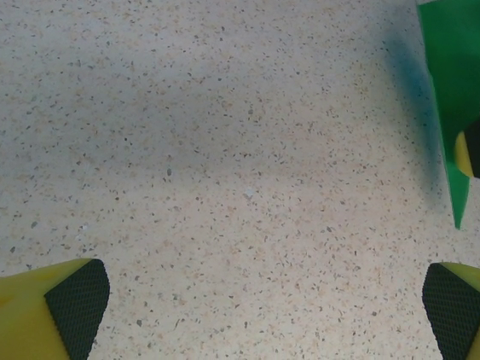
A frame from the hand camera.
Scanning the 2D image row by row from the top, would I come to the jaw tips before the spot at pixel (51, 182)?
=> no
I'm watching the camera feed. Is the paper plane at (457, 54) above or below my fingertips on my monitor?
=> above
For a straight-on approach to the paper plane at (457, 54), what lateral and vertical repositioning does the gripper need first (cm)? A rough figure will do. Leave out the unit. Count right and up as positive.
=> (16, 2)
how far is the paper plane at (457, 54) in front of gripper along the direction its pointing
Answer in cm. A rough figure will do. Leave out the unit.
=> 22
